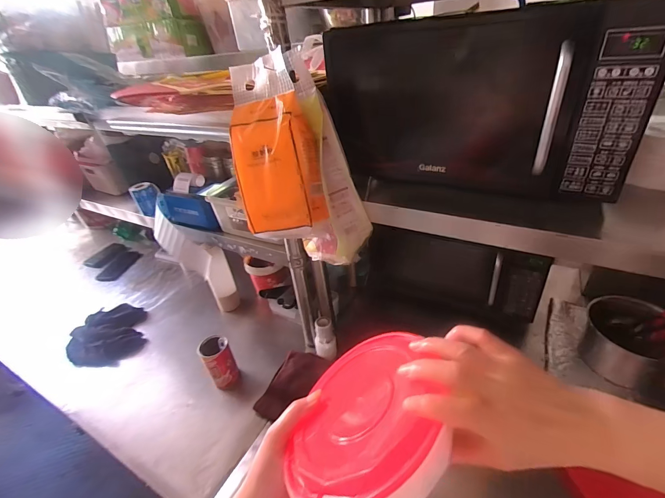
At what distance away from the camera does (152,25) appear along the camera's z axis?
1.052 m

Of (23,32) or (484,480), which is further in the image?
(23,32)

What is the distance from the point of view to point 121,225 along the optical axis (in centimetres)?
136.4

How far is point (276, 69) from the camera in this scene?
19.88 inches

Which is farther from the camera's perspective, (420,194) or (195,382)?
(195,382)

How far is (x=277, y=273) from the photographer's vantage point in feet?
3.251

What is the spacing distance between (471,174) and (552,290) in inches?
20.62

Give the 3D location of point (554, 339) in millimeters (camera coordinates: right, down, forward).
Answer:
(545, 220, 792)

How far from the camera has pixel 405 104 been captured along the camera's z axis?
1.939 ft

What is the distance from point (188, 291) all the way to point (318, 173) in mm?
711

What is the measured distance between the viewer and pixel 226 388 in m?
0.787

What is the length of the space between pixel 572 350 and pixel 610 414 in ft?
2.106

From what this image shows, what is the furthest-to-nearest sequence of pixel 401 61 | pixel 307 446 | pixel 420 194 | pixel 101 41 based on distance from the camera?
1. pixel 101 41
2. pixel 420 194
3. pixel 401 61
4. pixel 307 446

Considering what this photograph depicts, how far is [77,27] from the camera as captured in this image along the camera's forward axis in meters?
0.835

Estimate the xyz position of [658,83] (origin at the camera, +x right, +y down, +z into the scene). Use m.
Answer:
(0.372, -0.190, 0.352)

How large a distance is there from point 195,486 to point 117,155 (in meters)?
0.948

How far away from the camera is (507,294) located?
2.631ft

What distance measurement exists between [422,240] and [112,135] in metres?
0.991

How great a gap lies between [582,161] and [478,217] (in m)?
0.214

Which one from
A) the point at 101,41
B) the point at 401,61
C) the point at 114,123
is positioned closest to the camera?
the point at 401,61

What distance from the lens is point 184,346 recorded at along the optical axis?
920 millimetres

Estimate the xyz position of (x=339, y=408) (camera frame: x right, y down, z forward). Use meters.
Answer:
(0.008, 0.149, 0.311)

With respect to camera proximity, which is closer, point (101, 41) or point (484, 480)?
point (484, 480)
